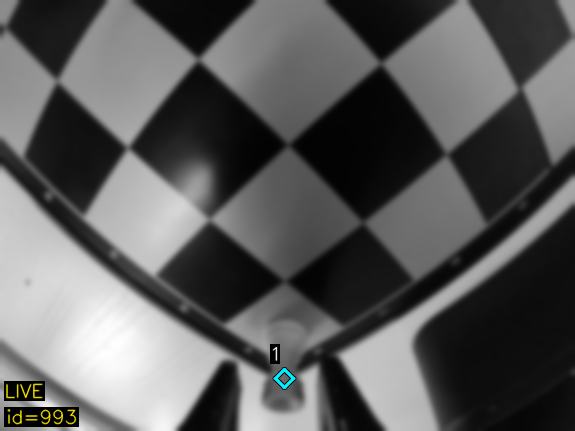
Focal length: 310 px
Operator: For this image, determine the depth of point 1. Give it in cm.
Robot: 8.6 cm.
